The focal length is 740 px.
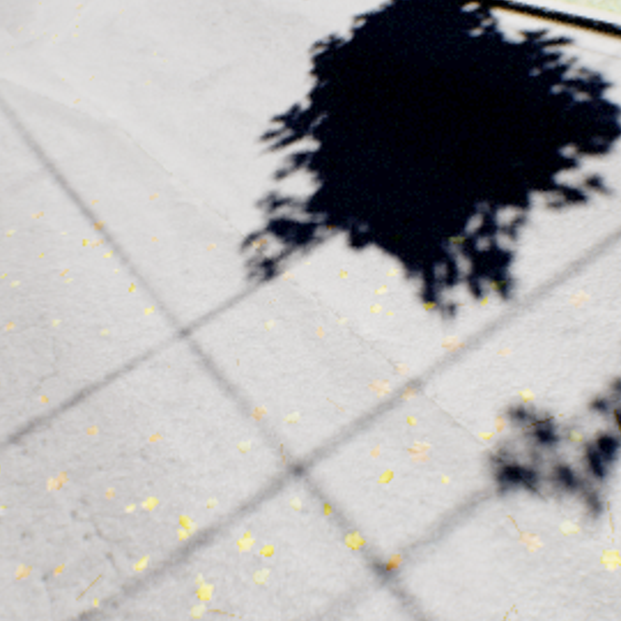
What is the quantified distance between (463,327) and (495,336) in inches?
9.6

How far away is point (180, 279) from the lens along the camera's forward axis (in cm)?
664

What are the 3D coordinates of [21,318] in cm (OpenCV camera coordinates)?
(-275, 6, 686)

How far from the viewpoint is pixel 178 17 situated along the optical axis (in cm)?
1145

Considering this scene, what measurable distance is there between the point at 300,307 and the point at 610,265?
2.33 metres

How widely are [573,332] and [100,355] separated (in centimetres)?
374

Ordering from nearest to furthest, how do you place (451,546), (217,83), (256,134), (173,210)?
1. (451,546)
2. (173,210)
3. (256,134)
4. (217,83)

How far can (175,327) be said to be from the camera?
6181mm

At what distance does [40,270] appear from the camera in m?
7.36

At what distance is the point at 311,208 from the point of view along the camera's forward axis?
688 centimetres

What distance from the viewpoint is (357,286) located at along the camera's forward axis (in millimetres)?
5958

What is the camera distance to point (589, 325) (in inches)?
200

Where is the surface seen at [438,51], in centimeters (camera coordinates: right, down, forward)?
(145, -299, 839)

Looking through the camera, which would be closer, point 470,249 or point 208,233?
point 470,249

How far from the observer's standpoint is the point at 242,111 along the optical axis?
8.63 meters

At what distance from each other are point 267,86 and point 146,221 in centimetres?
263

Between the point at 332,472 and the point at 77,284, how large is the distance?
3524mm

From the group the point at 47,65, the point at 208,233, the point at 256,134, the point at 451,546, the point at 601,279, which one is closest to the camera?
the point at 451,546

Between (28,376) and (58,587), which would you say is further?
(28,376)

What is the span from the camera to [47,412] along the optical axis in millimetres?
5862

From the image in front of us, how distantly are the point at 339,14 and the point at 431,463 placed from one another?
284 inches

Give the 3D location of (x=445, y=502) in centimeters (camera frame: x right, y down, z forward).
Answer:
(78, 112, 446)

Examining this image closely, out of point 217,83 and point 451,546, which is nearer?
point 451,546
